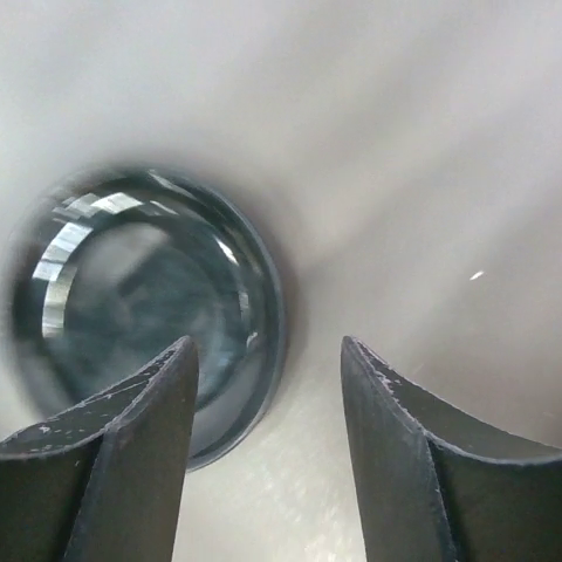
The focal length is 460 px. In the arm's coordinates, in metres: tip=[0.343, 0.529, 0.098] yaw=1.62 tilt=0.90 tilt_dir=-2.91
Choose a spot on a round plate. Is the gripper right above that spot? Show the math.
Round plate: at (138, 260)
Where the gripper would land: (304, 328)
Gap right in the image ≈ -0.087 m
Gap up in the image ≈ 0.033 m
Image right, in the arm's axes = (cos(yaw), sin(yaw)) = (cos(1.62), sin(1.62)) = (-0.049, 0.999)
Image up, in the arm's axes = (-sin(yaw), cos(yaw)) = (-0.999, -0.049)
Move = gap right × image right + gap up × image up = -0.087 × (-0.049, 0.999) + 0.033 × (-0.999, -0.049) = (-0.029, -0.089) m
New position = tip + move = (0.343, 0.529) + (-0.029, -0.089) = (0.314, 0.440) m
Distance to move = √((-0.029)² + (-0.089)²) = 0.094 m
Lined up (within 0.02 m)? 0.094 ≥ 0.02, so no
